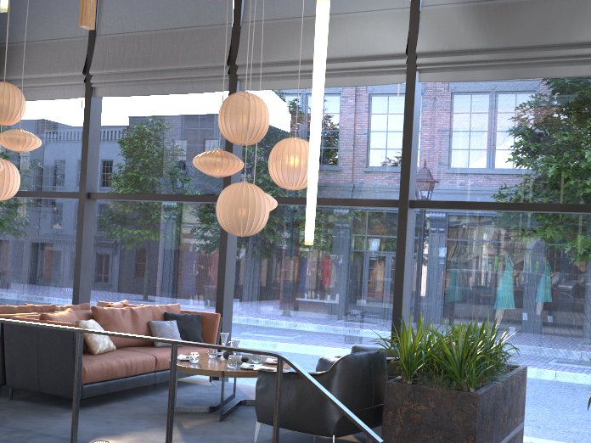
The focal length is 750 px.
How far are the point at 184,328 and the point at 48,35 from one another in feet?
14.2

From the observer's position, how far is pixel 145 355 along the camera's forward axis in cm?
720

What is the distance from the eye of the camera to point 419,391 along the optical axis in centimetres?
531

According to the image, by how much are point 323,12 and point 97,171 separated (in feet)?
22.5

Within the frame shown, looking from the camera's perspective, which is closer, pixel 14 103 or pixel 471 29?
pixel 471 29

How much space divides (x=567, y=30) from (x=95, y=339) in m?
5.12

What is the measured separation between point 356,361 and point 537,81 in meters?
3.42

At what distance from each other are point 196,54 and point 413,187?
9.78ft

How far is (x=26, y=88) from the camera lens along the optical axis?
9846 mm

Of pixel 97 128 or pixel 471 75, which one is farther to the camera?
pixel 97 128

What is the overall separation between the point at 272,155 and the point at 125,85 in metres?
3.11

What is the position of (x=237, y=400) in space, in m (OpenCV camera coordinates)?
(-0.55, 1.72, 7.16)

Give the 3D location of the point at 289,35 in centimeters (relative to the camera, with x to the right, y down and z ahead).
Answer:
(-5, -198, 811)

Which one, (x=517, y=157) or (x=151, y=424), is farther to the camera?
(x=517, y=157)

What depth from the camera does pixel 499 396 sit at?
5.71 metres

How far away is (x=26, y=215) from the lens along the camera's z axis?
9995mm

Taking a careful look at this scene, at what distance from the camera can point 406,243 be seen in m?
7.35

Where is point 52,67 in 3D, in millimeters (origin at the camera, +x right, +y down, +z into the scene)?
(-3019, -1911, 9624)

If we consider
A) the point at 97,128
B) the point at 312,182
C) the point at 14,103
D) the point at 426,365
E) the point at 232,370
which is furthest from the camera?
the point at 97,128

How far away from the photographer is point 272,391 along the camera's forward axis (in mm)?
5498

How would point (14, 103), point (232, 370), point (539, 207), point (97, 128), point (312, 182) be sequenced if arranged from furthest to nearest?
point (97, 128) > point (14, 103) > point (539, 207) > point (232, 370) > point (312, 182)

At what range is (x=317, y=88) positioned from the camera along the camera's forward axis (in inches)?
121

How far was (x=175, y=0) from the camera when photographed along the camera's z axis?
8.87m
